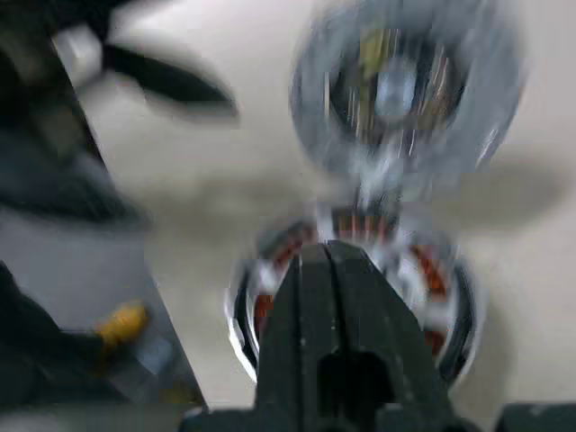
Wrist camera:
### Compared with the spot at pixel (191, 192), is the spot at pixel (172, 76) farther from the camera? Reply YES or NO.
NO

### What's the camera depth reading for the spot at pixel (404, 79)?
roughly 15.1 centimeters

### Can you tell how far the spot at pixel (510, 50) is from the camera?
roughly 13.3 centimeters

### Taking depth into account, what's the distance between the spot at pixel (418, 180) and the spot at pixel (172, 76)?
roughly 12.4 centimeters

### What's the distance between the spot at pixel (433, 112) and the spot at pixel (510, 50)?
roughly 3.3 centimeters

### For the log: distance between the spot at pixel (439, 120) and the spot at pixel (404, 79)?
roughly 2.3 centimeters

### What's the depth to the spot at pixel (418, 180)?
roughly 15.3 centimeters

